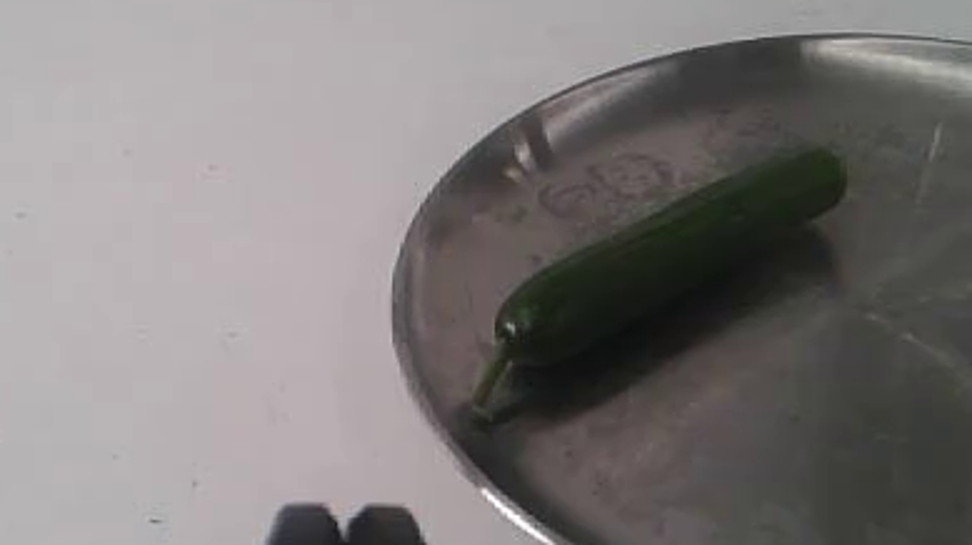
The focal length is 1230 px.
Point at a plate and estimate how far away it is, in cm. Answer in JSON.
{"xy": [833, 501], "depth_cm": 26.6}
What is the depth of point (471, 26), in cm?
47.4
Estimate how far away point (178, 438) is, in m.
0.31
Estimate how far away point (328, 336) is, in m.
0.34
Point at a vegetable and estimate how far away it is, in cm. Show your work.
Location: (663, 253)
Edges: (625, 228), (667, 302)
Apparent span = sqrt((667 - 625)^2 + (302 - 228)^2) = 85 px
Real span ≈ 2.1 cm
Distance = focal length * real span / apparent span = 1230 * 2.1 / 85 = 30.4 cm
